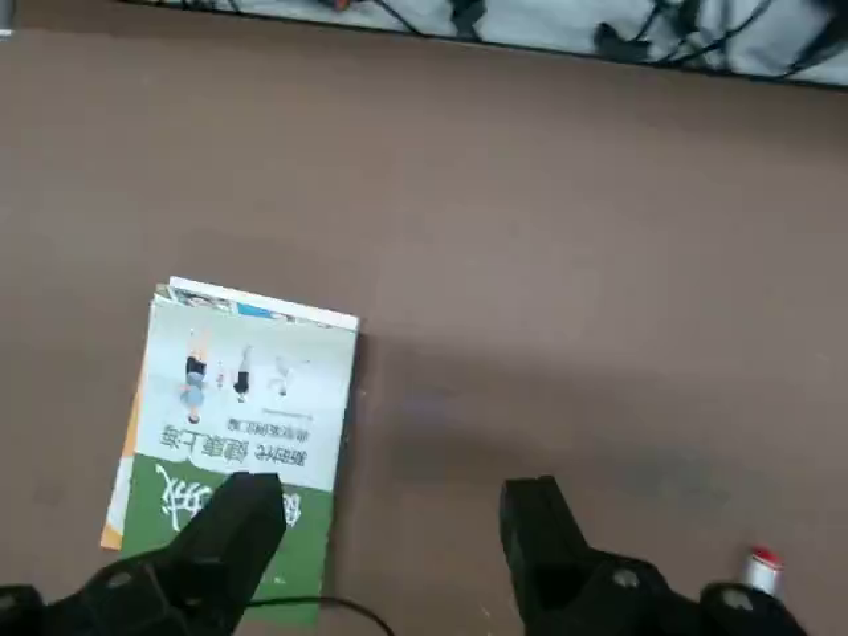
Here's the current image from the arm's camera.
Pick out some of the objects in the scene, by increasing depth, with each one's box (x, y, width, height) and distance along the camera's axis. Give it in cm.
1. white bottle with red cap: [743, 546, 40, 50], 38.7 cm
2. green and white book: [121, 278, 238, 320], 41.6 cm

